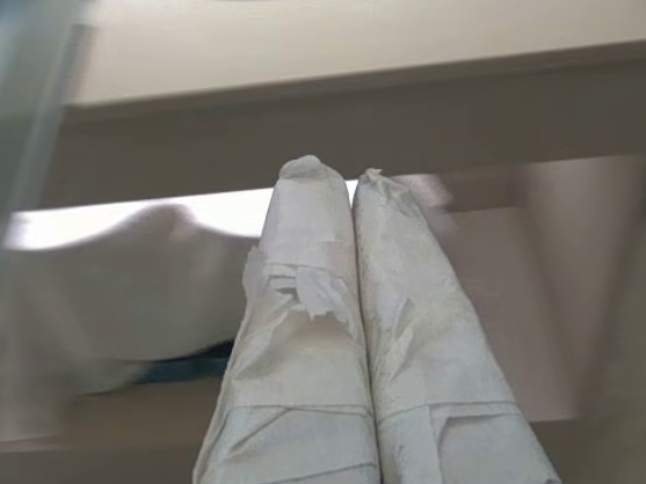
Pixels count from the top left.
Q: I need the actual distance from point <578, 269> to point <273, 125>, not the on-screen one.
A) 0.727 meters B) 0.404 meters C) 2.361 meters D) 1.310 meters
A: B
Q: Give me the range from the camera to point <197, 361>.
A) 0.918 meters B) 1.812 meters
A: A
Q: So how far away from us is point <81, 385> in this picture?
A) 0.909 meters B) 1.477 meters C) 0.560 meters D) 2.400 meters
A: A
Q: camera to point <369, 152> distance pls
A) 0.556 meters B) 1.169 meters
A: A
Q: Q: distance between point <369, 152> and point <81, 385>?
A) 1.021 meters B) 0.539 meters
A: B
Q: Which of these two is further from the camera: point <490, 104>, point <132, 438>?
A) point <132, 438> B) point <490, 104>
A: A
